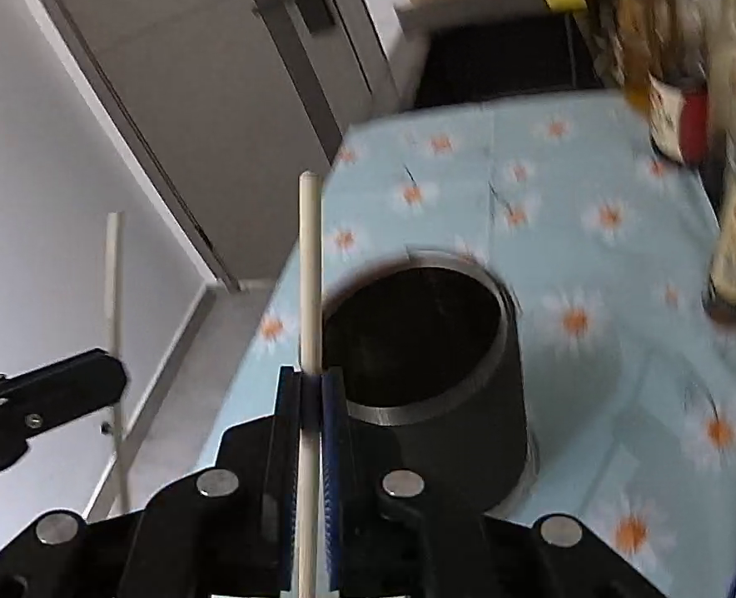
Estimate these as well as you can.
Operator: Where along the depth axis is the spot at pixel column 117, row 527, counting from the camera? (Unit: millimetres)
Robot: The spot at pixel column 117, row 527 has a depth from the camera of 70 mm.
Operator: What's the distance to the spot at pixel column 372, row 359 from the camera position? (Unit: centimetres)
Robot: The distance between the lens and the spot at pixel column 372, row 359 is 29.8 cm.
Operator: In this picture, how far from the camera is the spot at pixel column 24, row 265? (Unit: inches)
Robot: The depth of the spot at pixel column 24, row 265 is 48.9 in.
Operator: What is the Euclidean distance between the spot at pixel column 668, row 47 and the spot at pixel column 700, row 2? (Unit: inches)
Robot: The distance of the spot at pixel column 668, row 47 from the spot at pixel column 700, row 2 is about 2.6 in.
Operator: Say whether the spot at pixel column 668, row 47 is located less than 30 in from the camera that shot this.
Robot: Yes.
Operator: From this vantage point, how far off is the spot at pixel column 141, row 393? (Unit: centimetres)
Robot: The depth of the spot at pixel column 141, row 393 is 168.6 cm.
